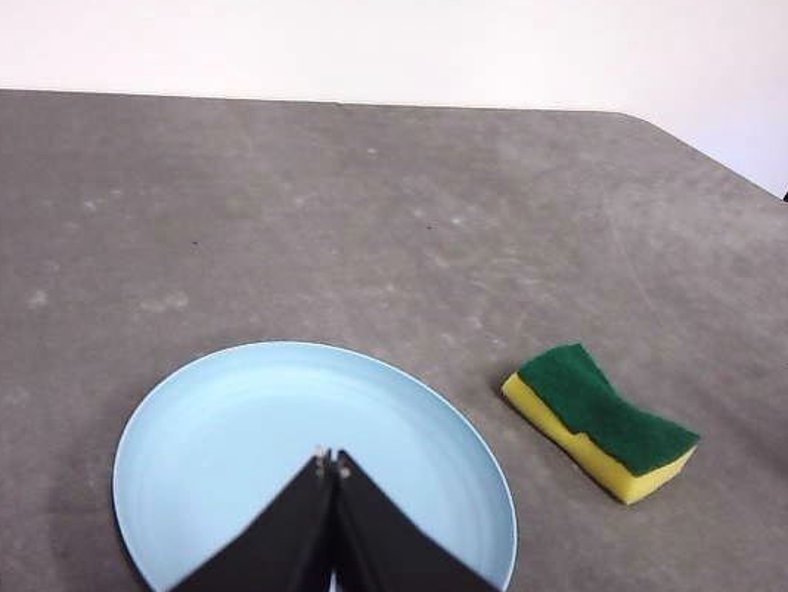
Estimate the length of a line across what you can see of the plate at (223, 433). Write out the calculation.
Physical size ≈ 20.1 cm
Opposite edges: (113, 469), (496, 464)
Apparent size = √((496 − 113)² + (469 − 464)²) = 383 px
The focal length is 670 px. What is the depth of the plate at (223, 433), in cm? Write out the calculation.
Distance = focal length × physical size ÷ apparent size = 670 × 20.1 ÷ 383 = 35.2 cm
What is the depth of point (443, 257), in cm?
59.6
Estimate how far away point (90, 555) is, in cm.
30.5
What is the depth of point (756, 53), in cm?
114.8
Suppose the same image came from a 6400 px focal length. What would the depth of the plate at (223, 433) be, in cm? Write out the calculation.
Distance = focal length × physical size ÷ apparent size = 6400 × 20.1 ÷ 383 = 335.9 cm
